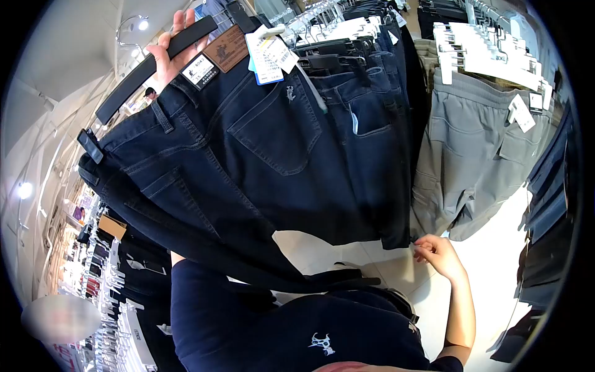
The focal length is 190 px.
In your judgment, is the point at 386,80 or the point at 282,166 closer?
the point at 386,80

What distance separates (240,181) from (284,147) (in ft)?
0.330

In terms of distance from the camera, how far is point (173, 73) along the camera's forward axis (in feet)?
0.662

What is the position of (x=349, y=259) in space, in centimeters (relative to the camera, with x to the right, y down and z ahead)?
(44.1, 59.9, 121.6)

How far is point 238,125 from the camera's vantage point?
28.4 centimetres

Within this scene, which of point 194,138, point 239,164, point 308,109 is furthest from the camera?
point 308,109

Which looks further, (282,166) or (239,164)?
(282,166)

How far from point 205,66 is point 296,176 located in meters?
0.274

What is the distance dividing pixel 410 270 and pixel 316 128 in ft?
3.874

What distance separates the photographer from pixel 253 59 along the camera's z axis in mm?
248

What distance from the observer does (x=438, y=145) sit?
347 mm

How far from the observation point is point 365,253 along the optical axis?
1.174 meters

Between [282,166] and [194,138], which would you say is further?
[282,166]

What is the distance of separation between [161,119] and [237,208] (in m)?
0.200

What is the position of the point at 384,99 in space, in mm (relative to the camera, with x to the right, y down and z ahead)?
(173, -133, 288)

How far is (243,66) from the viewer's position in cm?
24.8

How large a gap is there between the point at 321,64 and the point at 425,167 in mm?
382

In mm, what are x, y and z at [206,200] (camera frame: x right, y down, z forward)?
(-127, 40, 279)

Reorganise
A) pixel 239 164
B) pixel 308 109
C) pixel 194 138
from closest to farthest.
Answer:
1. pixel 194 138
2. pixel 239 164
3. pixel 308 109

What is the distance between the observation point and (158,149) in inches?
8.74

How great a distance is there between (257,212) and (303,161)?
140mm

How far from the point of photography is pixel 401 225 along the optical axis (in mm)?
650

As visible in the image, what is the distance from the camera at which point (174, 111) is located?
0.211 m
